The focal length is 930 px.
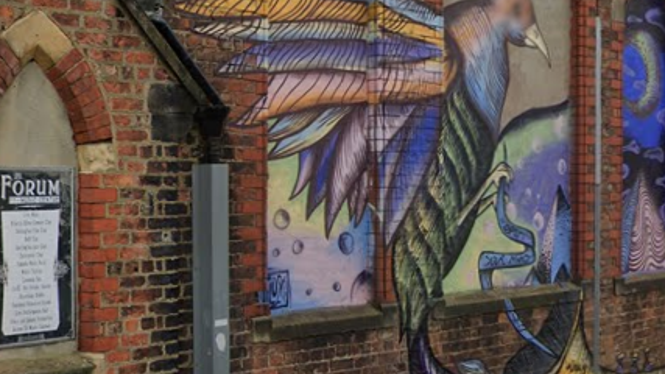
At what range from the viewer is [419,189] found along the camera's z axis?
7.03 m

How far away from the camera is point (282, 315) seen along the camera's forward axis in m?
6.35

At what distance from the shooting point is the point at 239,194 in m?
5.96

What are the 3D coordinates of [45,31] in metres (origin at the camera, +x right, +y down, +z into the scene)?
(-1.44, -0.79, 4.82)

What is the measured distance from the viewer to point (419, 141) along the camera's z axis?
7.00 meters

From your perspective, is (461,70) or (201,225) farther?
(461,70)

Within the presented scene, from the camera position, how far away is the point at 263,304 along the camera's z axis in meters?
6.14

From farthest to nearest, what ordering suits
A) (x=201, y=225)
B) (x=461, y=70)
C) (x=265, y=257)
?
1. (x=461, y=70)
2. (x=265, y=257)
3. (x=201, y=225)

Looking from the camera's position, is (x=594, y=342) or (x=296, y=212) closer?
(x=296, y=212)

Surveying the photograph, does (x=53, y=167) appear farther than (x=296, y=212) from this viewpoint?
No

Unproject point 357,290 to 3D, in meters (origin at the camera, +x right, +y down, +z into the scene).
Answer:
(0.19, 0.74, 6.79)

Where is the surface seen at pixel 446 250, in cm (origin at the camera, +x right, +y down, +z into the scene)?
(89, 49, 726)

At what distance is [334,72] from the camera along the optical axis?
662 centimetres

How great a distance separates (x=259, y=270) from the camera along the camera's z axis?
6091 mm

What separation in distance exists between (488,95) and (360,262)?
184 cm

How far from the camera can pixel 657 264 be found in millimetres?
9006

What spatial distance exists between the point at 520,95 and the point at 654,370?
3069 mm

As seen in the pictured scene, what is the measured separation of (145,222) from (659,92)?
579cm

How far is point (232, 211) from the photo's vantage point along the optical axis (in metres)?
5.93

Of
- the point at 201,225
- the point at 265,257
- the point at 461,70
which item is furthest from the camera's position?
the point at 461,70

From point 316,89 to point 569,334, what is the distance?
128 inches

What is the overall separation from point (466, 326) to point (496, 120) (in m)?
1.70

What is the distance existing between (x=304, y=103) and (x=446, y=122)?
134cm
